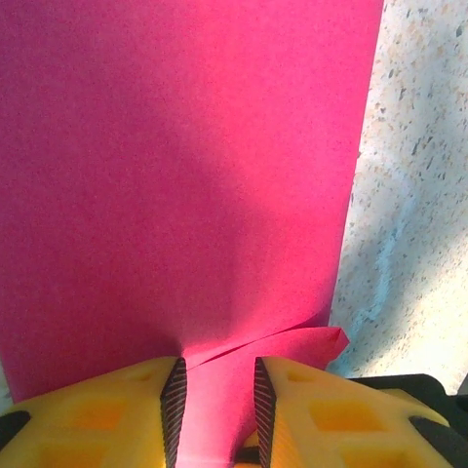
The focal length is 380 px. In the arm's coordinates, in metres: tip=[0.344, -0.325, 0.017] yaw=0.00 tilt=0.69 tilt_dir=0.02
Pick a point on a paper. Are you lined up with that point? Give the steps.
Paper: at (154, 175)
Where the gripper would land if it went straight down: (203, 359)
Error right in the image ≈ -0.010 m
Error up in the image ≈ 0.050 m
Image right, in the arm's axes = (cos(yaw), sin(yaw)) = (cos(0.00), sin(0.00)) = (1.000, 0.000)
Image up, in the arm's axes = (-sin(yaw), cos(yaw)) = (0.000, 1.000)
Move = error right × image right + error up × image up = -0.010 × (1.000, 0.000) + 0.050 × (0.000, 1.000) = (-0.010, 0.050) m
Goal = tip + move = (0.344, -0.325) + (-0.010, 0.050) = (0.334, -0.275) m
Distance to move = √((-0.010)² + 0.050²) = 0.051 m
Lined up (within 0.02 m)? 0.051 ≥ 0.02, so no
